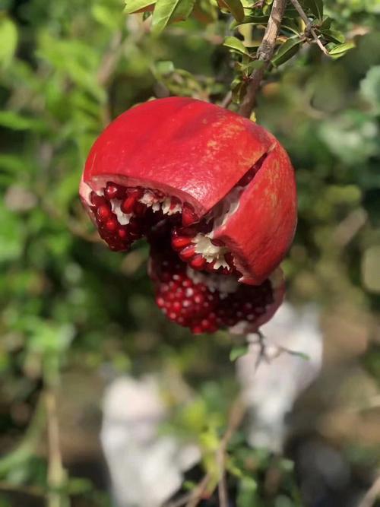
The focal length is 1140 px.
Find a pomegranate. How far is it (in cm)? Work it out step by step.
Pixel: (196, 209)
Edges: (132, 109), (267, 318)
Apparent size = √((267 - 132)² + (318 - 109)²) = 249 px
Physical size ≈ 10.0 cm
Depth = focal length · physical size / apparent size = 1140 · 10.0 / 249 = 45.8 cm
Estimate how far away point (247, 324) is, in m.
0.542
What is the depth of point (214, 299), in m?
0.539
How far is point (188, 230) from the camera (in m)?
0.478
